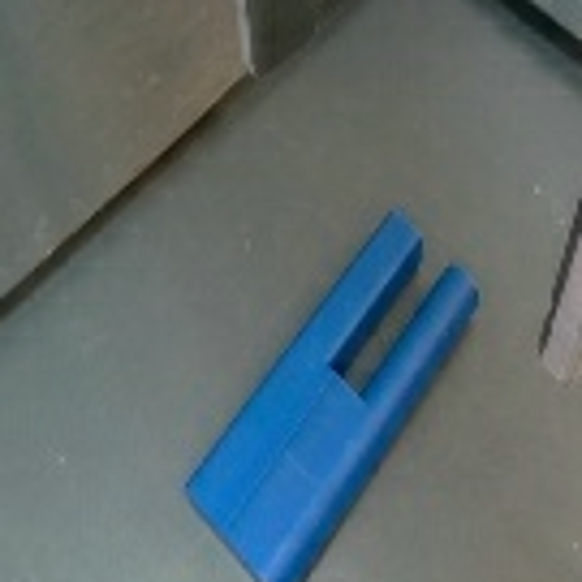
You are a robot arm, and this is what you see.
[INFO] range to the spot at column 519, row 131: 26.5 centimeters
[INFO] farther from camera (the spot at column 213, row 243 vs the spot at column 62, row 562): The spot at column 213, row 243
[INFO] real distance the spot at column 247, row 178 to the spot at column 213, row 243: 2.5 centimeters
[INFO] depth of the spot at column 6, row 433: 23.2 centimeters
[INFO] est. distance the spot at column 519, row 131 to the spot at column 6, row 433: 20.6 centimeters
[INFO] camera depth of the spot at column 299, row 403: 21.0 centimeters
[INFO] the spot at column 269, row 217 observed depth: 25.8 centimeters
